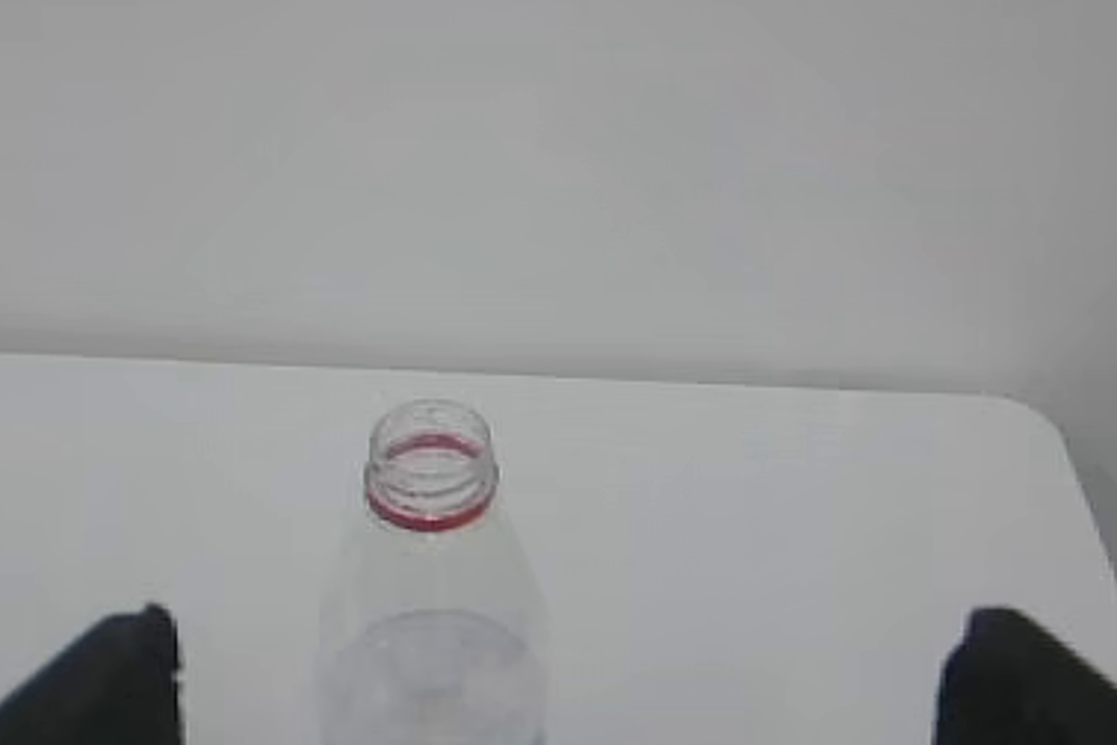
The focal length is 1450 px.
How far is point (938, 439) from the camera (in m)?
0.659
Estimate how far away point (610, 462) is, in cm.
63.5
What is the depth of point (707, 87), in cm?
59.8
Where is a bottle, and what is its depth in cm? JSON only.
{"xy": [432, 687], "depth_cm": 35.7}
